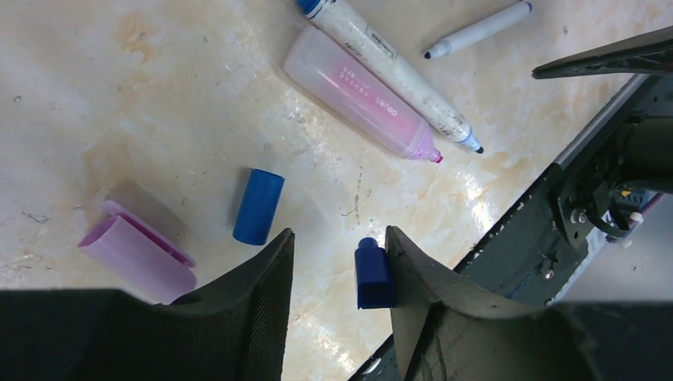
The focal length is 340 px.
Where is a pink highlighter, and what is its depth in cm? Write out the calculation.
Position in the image: (321, 67)
Edges: (350, 121), (382, 83)
Size in the image = sqrt((382 - 350)^2 + (121 - 83)^2) = 50 px
Actual size ≈ 2.3 cm
Depth = focal length * actual size / size in the image = 340 * 2.3 / 50 = 15.6 cm
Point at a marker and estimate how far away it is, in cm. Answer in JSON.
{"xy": [332, 15], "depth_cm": 14.1}
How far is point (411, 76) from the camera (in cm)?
16.6
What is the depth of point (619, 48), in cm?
14.6
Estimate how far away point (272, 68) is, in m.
0.147
